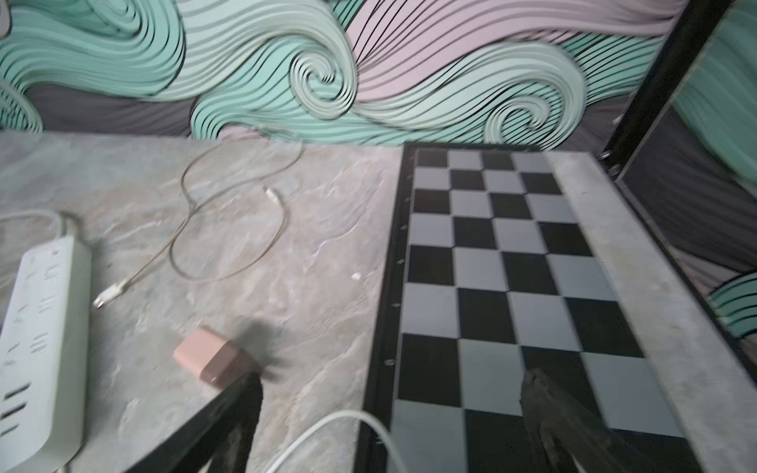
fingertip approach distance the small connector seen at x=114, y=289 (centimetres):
14.1
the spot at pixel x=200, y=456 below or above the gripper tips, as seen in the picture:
below
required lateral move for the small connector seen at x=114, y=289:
left
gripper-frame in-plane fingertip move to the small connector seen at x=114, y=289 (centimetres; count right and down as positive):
-26.3, 7.1
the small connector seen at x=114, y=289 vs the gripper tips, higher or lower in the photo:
higher
